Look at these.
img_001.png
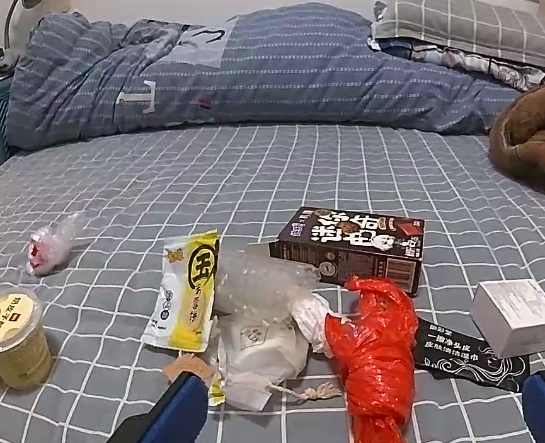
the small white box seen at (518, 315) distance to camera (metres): 0.282
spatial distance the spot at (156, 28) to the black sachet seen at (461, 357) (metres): 1.189
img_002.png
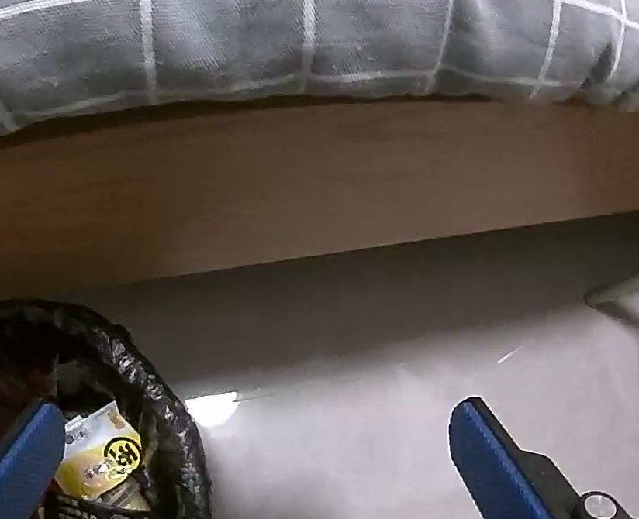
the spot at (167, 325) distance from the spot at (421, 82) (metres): 0.455
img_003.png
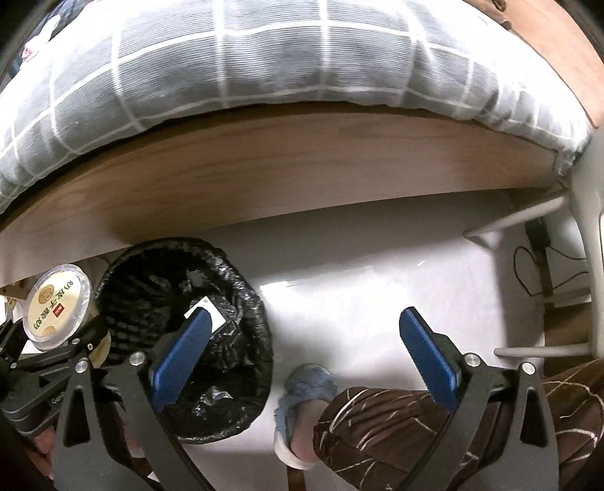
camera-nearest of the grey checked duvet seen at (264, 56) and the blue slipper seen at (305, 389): grey checked duvet
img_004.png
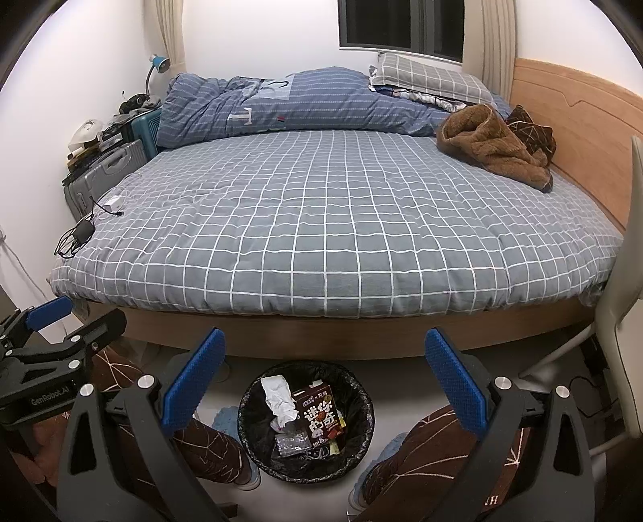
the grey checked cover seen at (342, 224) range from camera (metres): 0.425
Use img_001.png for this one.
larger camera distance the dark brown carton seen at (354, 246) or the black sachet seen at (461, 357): dark brown carton
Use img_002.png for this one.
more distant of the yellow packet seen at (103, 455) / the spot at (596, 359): spot at (596, 359)
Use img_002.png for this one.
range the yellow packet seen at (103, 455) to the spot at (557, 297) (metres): 0.648
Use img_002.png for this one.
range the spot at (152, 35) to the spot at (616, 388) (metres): 0.779
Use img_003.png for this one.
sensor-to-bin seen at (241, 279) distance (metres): 0.261
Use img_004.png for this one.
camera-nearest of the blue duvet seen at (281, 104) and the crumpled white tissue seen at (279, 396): crumpled white tissue
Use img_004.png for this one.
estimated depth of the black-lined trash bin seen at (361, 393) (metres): 0.450
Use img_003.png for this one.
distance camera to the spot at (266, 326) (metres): 0.254
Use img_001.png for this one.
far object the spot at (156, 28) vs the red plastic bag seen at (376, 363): spot at (156, 28)
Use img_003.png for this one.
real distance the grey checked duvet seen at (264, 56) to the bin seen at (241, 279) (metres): 0.230
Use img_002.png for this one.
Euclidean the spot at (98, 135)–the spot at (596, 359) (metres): 0.732
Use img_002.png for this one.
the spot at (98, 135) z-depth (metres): 0.168
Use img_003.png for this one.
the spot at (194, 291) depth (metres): 0.409
